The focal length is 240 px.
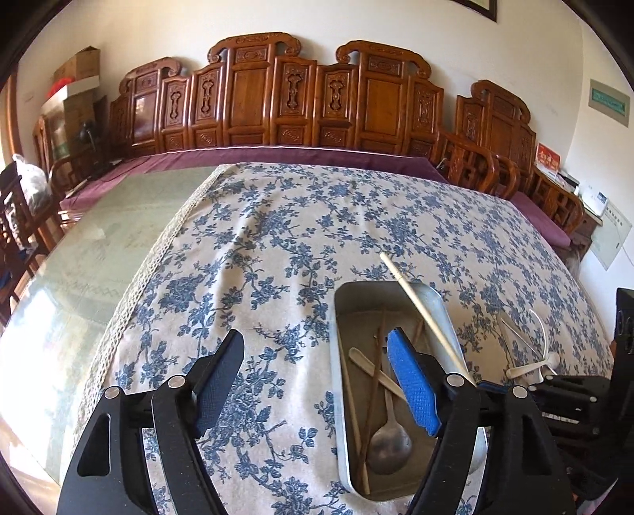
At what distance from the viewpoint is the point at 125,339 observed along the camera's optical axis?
0.227 metres

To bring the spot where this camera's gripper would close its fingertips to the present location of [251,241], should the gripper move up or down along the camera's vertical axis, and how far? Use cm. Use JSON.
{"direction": "up", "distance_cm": 7.9}

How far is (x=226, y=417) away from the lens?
0.189 meters

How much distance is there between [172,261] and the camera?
0.331m

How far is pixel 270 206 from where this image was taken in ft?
1.498

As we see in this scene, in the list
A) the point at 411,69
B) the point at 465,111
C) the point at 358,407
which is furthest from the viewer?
the point at 465,111

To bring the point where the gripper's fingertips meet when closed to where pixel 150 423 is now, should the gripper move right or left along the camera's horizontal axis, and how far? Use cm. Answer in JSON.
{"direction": "left", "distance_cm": 6.0}

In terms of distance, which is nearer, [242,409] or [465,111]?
[242,409]

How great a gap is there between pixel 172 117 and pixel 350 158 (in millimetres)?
1083

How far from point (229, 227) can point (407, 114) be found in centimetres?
118.3

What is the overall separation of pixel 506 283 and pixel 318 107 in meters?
1.166

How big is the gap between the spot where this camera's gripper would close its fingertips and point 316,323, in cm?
14.7

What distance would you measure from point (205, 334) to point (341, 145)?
3.923ft

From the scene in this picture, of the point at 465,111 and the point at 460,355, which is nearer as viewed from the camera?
the point at 460,355

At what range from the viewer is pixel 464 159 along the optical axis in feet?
2.816

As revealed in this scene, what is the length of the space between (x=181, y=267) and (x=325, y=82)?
3.921 ft

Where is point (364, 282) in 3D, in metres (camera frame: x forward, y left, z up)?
(0.256, -0.051, -0.013)

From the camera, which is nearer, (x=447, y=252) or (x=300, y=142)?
(x=447, y=252)

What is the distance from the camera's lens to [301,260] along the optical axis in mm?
353

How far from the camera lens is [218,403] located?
0.081 m

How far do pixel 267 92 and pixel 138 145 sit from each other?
0.898 meters

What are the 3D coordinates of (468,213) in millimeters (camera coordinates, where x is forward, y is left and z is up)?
(526, -389, 144)

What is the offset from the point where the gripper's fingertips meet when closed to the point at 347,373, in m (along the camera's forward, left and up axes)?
(0.102, -0.032, -0.072)

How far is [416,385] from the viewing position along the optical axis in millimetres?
83

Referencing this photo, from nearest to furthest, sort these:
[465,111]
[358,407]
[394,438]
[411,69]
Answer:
1. [394,438]
2. [358,407]
3. [411,69]
4. [465,111]

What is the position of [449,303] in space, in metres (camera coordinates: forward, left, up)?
(0.310, -0.189, -0.049)

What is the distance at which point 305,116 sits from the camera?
3.556ft
